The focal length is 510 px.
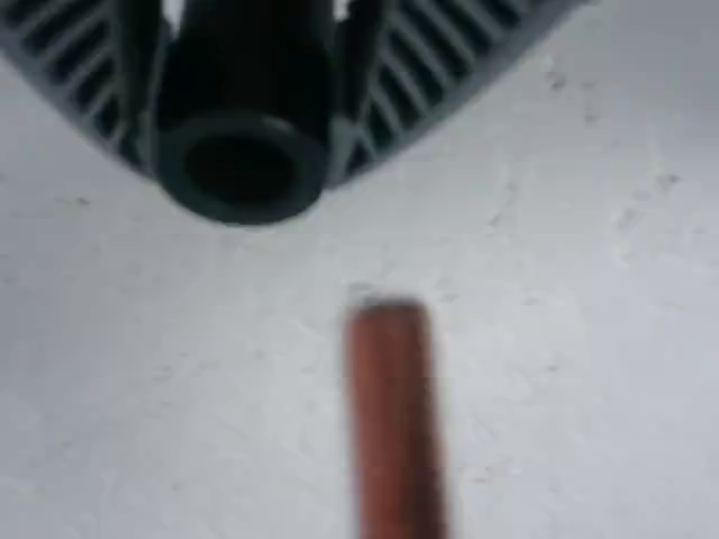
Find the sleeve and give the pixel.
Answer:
(238,168)

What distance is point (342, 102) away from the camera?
8.2 centimetres
